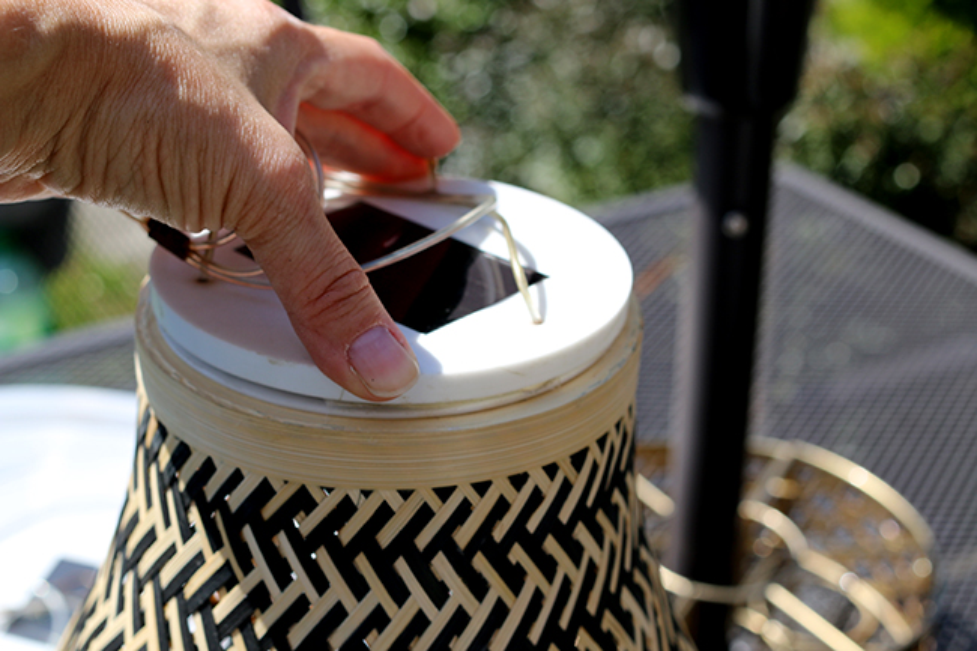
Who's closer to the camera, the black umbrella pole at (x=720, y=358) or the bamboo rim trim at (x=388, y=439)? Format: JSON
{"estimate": "bamboo rim trim"}
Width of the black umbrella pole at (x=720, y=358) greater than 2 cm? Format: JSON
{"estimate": true}
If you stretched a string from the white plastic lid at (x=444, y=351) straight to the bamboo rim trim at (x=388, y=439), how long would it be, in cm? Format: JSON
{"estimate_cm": 2.8}
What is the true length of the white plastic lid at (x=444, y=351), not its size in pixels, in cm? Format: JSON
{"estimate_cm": 12.7}
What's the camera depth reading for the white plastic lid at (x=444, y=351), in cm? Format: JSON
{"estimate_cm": 35.5}
